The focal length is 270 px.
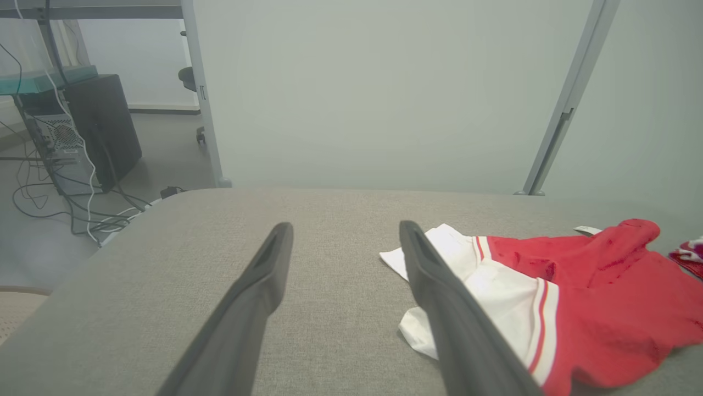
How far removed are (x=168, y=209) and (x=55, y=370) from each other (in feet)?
0.93

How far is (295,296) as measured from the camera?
0.29 m

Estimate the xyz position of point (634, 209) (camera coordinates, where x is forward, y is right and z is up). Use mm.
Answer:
(541, 600, 3)

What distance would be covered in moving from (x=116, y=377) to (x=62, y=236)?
1200 millimetres

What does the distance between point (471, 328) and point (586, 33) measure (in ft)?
3.17

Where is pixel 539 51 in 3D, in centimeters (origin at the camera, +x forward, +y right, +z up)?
(68.0, 49.3, 41.6)

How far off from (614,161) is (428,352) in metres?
1.03

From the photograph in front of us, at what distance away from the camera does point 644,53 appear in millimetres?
682

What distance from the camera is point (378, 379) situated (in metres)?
0.23

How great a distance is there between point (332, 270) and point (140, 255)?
0.829ft

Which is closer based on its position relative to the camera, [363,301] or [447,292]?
[447,292]

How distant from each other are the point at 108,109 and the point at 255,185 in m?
0.98

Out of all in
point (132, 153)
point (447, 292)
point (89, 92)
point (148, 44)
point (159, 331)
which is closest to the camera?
point (447, 292)

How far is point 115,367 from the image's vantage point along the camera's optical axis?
22.3 centimetres

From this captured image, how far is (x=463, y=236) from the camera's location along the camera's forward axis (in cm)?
38.2

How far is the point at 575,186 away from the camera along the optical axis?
2.917 ft

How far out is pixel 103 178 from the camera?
117.6 centimetres

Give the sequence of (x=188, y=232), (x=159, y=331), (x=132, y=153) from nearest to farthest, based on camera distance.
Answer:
(x=159, y=331)
(x=188, y=232)
(x=132, y=153)

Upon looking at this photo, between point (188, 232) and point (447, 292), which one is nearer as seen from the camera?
point (447, 292)

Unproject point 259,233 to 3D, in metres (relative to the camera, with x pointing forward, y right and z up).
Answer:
(0.380, -0.129, -0.032)

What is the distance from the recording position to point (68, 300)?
28.2 centimetres

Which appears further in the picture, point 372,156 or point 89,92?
point 89,92

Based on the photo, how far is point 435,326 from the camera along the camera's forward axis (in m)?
0.07
